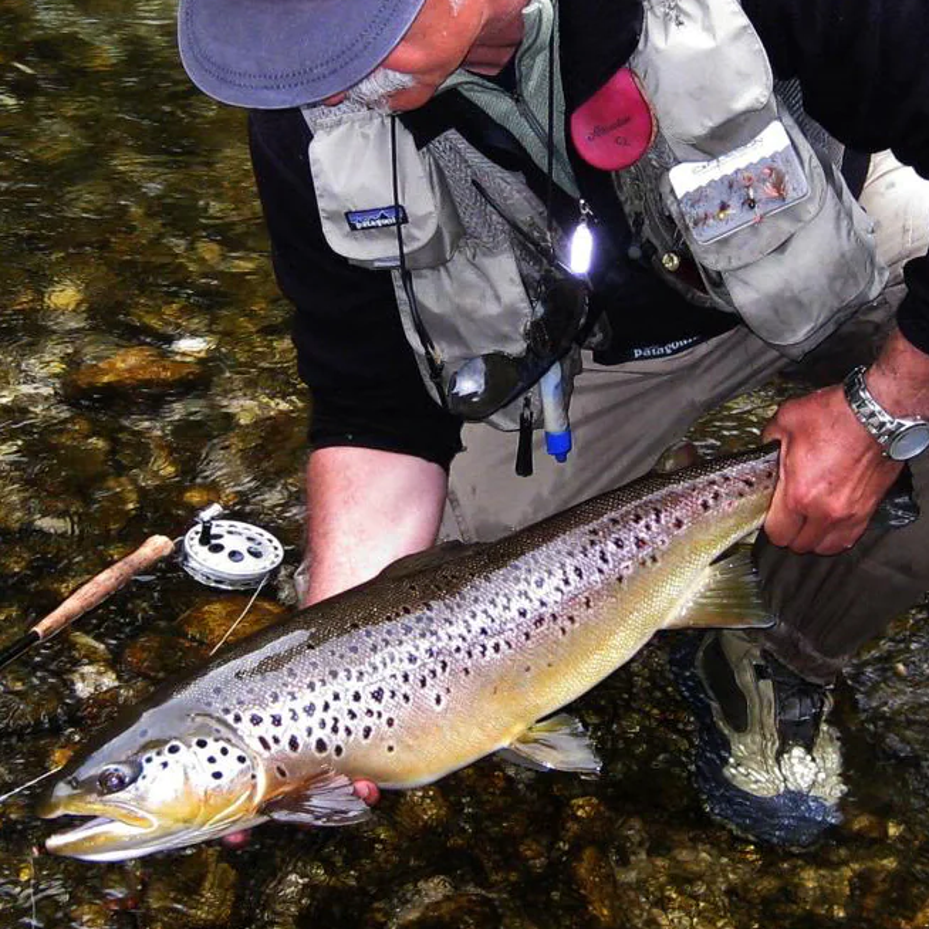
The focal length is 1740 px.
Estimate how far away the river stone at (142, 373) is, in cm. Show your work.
Opposite edges: (63, 380), (204, 369)
Physical span ≈ 33.7 cm
Span in pixels = √((204 - 63)² + (380 - 369)²) = 141 px
Distance from the camera = focal length × physical span / span in pixels = 1740 × 33.7 / 141 = 415.9 cm
